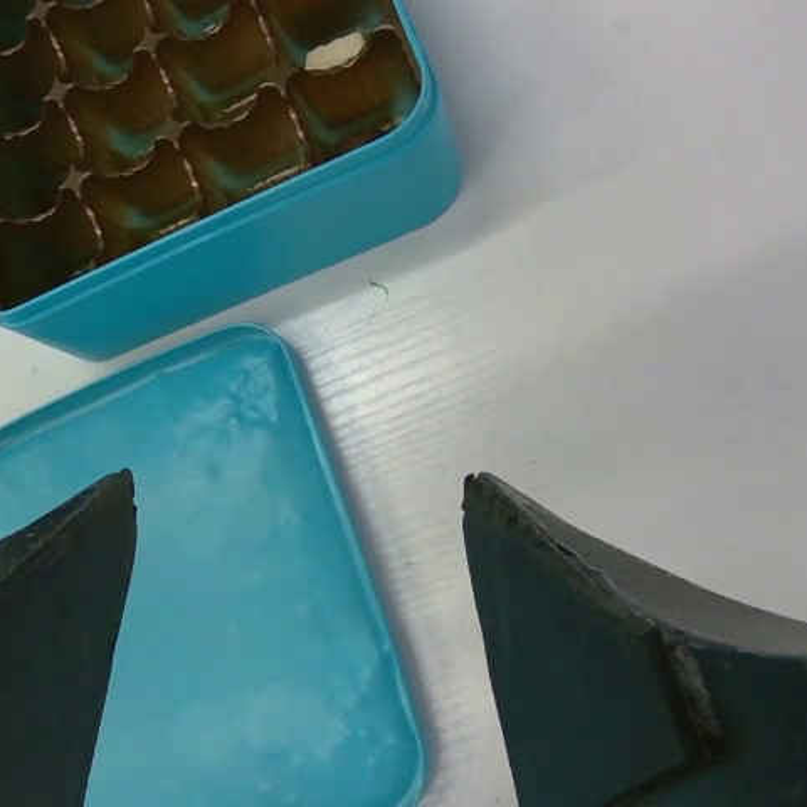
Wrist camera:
1. Determine whether the teal square lid located at (261, 715) is positioned to the right of the gripper in the frame. Yes or no?
no
